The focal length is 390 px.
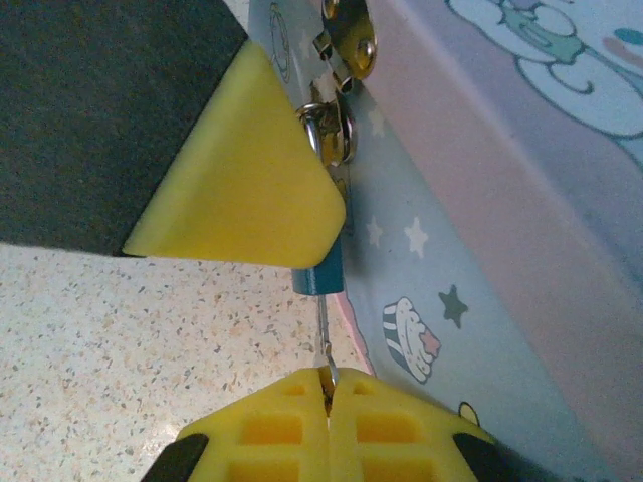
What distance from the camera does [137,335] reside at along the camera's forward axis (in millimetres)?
199

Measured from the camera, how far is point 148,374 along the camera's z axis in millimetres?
189

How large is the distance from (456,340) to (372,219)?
30 millimetres

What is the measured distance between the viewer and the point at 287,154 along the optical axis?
0.206 feet

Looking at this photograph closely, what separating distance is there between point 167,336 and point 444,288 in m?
0.166

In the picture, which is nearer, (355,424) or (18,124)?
(18,124)

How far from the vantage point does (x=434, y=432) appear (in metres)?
0.063

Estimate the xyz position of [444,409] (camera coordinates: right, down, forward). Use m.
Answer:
(0.023, 0.032, 0.075)

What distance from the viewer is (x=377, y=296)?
0.293ft

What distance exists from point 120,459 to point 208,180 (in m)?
0.177

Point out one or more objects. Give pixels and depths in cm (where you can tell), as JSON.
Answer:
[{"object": "padlock", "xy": [318, 273], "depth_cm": 8.1}, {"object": "key", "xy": [324, 346]}]

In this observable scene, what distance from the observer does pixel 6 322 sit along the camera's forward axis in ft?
0.742

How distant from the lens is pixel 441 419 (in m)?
0.067

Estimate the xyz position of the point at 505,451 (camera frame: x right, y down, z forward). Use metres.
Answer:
(0.029, 0.033, 0.062)

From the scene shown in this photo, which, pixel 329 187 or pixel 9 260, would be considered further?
pixel 9 260

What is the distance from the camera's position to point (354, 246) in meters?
0.094

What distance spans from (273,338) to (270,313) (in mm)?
12

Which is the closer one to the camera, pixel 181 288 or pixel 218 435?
pixel 218 435
